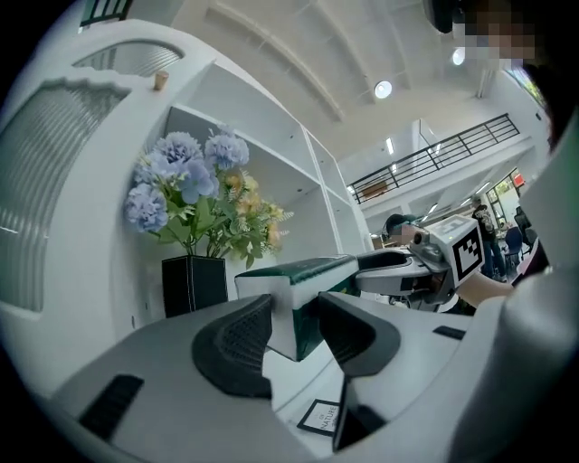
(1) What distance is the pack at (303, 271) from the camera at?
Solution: Its depth is about 9.9 centimetres.
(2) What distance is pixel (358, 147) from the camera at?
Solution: Its depth is about 426.4 centimetres.
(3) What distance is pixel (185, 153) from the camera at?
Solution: Its depth is about 11.7 centimetres.
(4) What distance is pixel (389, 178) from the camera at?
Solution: Its depth is about 358.0 centimetres.
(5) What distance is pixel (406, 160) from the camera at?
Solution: Its depth is about 347.0 centimetres.
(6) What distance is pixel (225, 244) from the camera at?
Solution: Its depth is about 23.1 centimetres.
